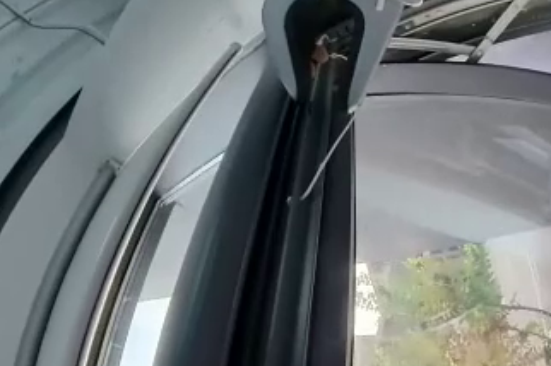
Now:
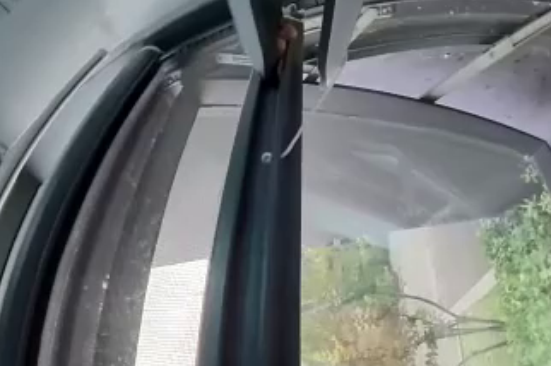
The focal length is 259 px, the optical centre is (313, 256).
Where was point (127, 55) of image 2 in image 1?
[261, 49]
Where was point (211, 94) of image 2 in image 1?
[362, 83]
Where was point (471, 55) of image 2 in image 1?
out of view
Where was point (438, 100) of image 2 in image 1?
out of view
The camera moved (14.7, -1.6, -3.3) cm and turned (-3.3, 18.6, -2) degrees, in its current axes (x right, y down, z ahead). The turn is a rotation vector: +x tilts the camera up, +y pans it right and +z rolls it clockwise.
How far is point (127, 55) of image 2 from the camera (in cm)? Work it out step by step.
In image 1: (261, 49)
Lens distortion: too large to triangulate
Depth by eye ≈ 33.2 cm
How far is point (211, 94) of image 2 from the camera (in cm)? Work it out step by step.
In image 1: (362, 83)
Lens distortion: too large to triangulate
Depth by eye ≈ 39.0 cm
